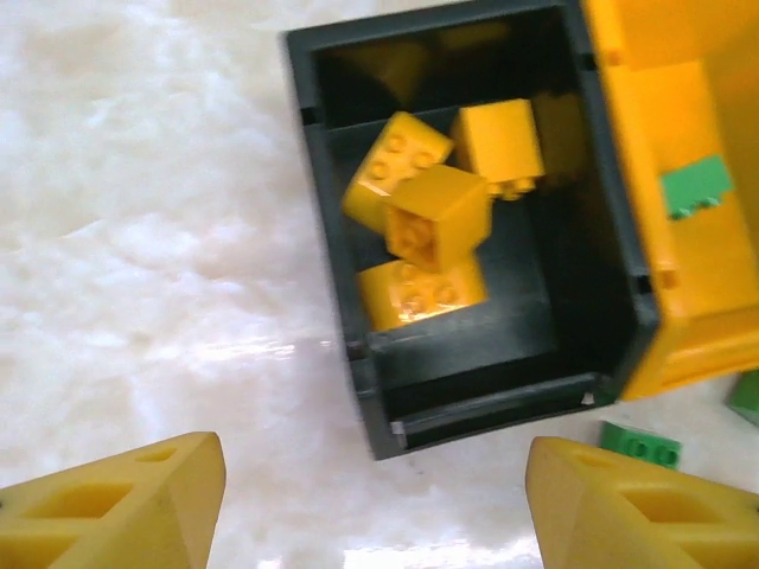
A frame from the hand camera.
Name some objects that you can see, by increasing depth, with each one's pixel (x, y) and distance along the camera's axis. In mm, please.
1. yellow toy brick: [439, 216]; 196 mm
2. yellow toy brick: [498, 142]; 223 mm
3. green toy brick: [703, 183]; 226 mm
4. black plastic bin: [571, 312]; 227 mm
5. yellow toy brick: [399, 293]; 230 mm
6. green toy brick: [650, 447]; 232 mm
7. yellow toy brick: [406, 147]; 232 mm
8. green toy brick: [744, 400]; 247 mm
9. yellow plastic bin: [681, 77]; 261 mm

